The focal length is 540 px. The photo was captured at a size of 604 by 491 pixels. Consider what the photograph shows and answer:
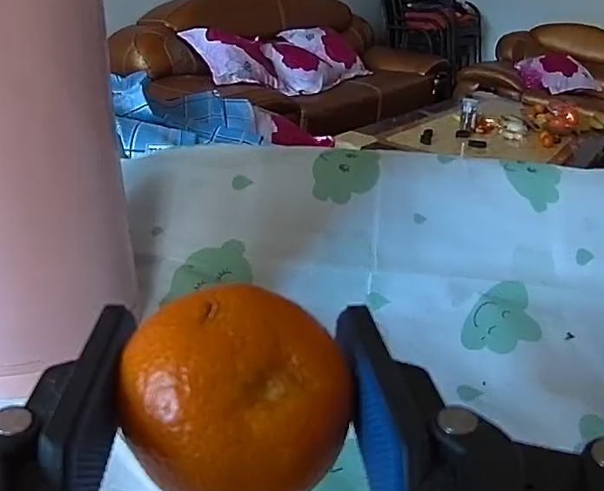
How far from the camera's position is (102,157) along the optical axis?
0.228 m

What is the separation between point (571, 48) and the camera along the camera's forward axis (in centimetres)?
328.4

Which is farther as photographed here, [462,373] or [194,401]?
[462,373]

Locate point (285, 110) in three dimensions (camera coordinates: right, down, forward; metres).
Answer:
(-0.063, -0.565, 2.183)

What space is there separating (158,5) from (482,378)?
282.8cm

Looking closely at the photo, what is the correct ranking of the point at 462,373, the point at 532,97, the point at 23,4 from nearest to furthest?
the point at 23,4 < the point at 462,373 < the point at 532,97

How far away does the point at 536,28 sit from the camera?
3.445 meters

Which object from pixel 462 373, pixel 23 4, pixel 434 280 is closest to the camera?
pixel 23 4

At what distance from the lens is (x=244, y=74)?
2258mm

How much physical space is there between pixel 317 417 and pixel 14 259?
0.548 feet

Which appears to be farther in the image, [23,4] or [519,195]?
[519,195]

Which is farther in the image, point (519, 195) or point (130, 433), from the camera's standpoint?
point (519, 195)

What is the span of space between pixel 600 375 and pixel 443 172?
16.9 cm

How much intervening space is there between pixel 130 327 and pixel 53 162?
0.416 feet

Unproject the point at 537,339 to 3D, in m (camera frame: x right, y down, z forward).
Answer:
(0.135, 0.056, 0.280)

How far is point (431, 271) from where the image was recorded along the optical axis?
12.69 inches

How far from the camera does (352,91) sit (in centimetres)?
266.7

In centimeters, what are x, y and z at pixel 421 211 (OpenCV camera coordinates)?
(7.7, -2.0, 33.7)

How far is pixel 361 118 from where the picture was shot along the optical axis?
259.2 cm

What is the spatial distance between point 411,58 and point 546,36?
1.100 metres

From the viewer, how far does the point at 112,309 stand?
0.345 feet

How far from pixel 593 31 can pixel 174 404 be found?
4.130 metres

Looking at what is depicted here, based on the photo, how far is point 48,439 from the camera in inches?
2.78
